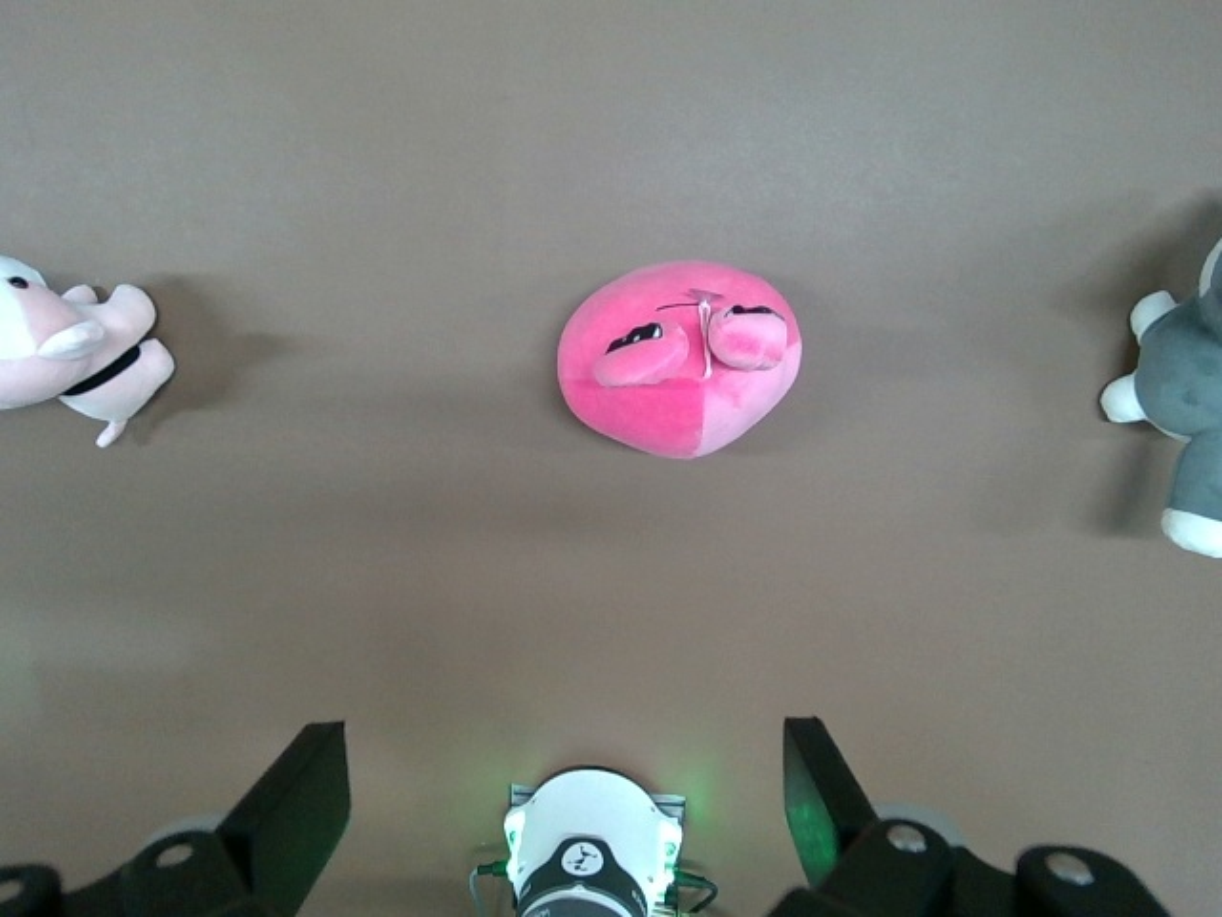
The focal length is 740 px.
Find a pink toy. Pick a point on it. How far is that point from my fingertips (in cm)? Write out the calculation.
Where the fingertips would meet: pixel (566, 730), depth ≈ 16.4 cm
Pink toy: pixel (680, 352), depth ≈ 47.1 cm
Forward = object depth - fingertip depth = 47.1 - 16.4 = 30.7 cm
Right of the fingertips ≈ 5.2 cm
Down from the fingertips ≈ -12.9 cm
Total distance = sqrt(forward^2 + right^2 + down^2) = sqrt(30.7^2 + 5.2^2 + (-12.9)^2) = 33.7 cm
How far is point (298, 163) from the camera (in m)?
0.636
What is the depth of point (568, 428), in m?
0.682
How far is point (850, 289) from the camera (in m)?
0.631
